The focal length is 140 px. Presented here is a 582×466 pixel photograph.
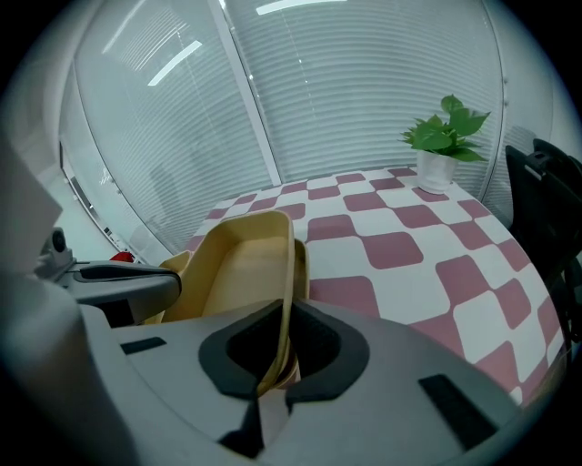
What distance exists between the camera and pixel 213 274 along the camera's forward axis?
0.515 ft

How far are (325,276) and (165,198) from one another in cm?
87.9

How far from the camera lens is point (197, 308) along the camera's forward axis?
133mm

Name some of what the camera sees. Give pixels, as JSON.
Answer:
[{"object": "potted green plant", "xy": [446, 137]}]

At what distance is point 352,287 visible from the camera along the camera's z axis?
0.505 ft

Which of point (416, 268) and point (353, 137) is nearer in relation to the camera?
point (416, 268)

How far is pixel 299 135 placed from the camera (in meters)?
0.383

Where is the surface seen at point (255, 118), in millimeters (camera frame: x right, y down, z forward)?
(-106, -334, 337)

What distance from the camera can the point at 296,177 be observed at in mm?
478

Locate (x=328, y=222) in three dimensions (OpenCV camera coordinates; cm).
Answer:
(7.3, -1.5, 25.5)

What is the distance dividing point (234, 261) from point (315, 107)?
1.495 feet

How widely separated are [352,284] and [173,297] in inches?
7.39

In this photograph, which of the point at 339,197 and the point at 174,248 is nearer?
the point at 339,197

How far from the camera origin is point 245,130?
382 mm

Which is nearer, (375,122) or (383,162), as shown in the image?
(375,122)

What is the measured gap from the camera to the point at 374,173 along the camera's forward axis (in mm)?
364

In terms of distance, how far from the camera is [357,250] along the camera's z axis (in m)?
0.190

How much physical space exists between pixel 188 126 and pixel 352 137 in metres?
0.579
